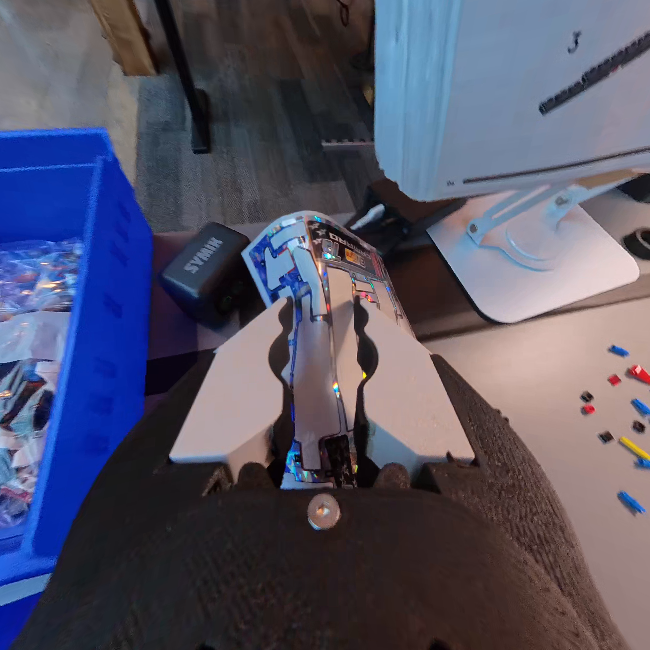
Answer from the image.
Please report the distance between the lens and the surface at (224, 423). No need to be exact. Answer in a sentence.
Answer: From the lens, the surface at (224, 423) is about 7 centimetres away.
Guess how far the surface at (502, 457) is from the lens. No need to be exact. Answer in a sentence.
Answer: The distance between the lens and the surface at (502, 457) is 6 centimetres.
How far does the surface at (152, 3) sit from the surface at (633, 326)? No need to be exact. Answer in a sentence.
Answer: The estimated distance from the surface at (152, 3) to the surface at (633, 326) is 350 centimetres.
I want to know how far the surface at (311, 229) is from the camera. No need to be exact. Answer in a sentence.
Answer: Along the camera's viewing axis, the surface at (311, 229) is 15 centimetres out.
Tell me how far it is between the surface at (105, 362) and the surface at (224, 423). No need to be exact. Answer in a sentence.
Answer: The Euclidean distance from the surface at (105, 362) to the surface at (224, 423) measures 15 centimetres.
